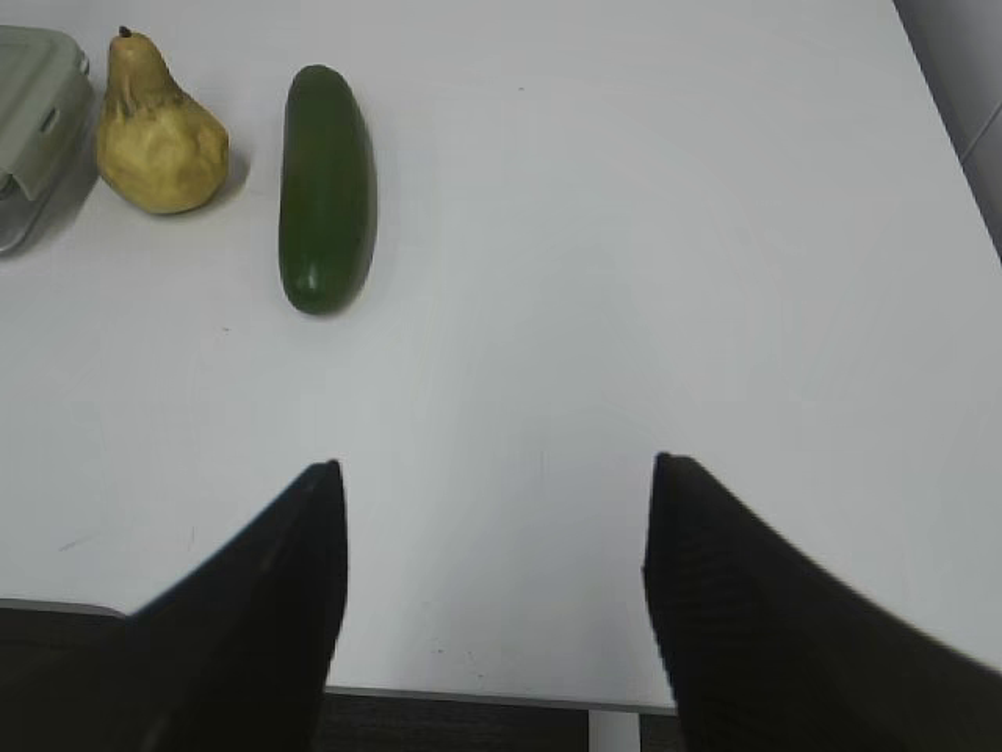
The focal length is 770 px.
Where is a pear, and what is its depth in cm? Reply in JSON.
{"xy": [158, 132], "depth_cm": 39.3}
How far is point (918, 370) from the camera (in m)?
0.399
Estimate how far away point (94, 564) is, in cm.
32.5
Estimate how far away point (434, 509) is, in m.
0.346
